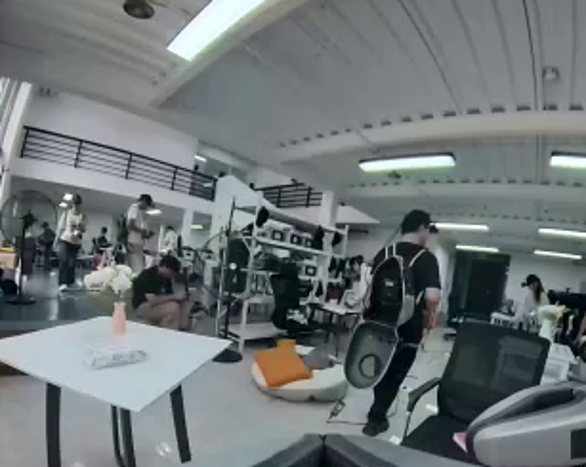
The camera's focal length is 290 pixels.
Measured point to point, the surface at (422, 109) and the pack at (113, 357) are 3.27 meters apart.
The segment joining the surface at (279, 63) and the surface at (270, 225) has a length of 2.11 meters.
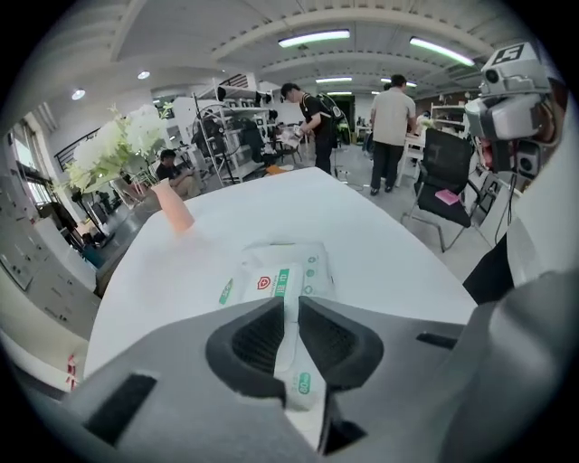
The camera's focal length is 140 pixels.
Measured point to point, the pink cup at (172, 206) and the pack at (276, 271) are 0.31 meters apart.
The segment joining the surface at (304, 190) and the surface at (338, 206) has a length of 0.12 meters.
